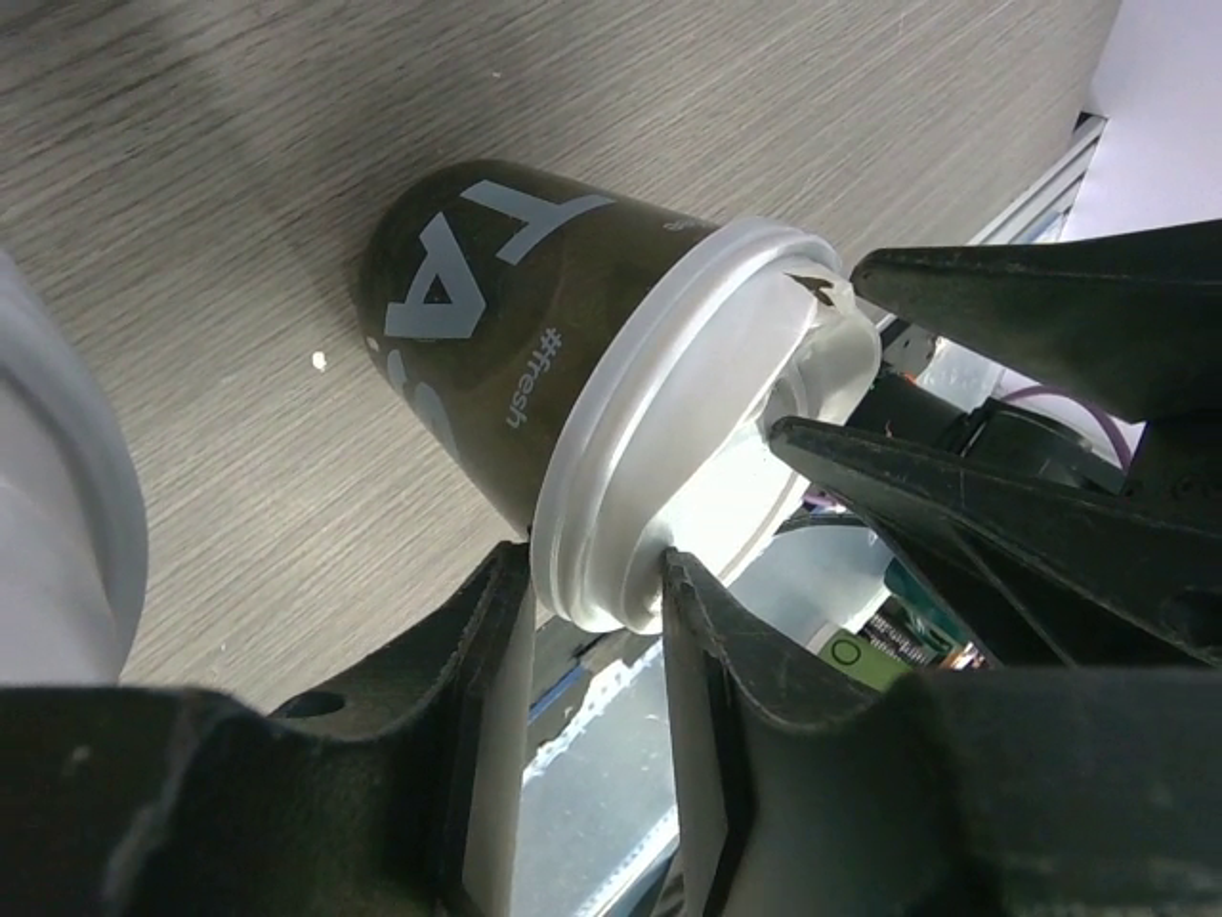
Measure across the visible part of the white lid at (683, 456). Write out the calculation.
Real span ≈ 8.4 cm
Endpoints: (581, 626), (816, 239)
Span in pixels = √((816 - 581)² + (626 - 239)²) = 453 px
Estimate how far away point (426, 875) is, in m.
0.066
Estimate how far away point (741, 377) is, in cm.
12.4
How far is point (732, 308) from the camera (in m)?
0.125
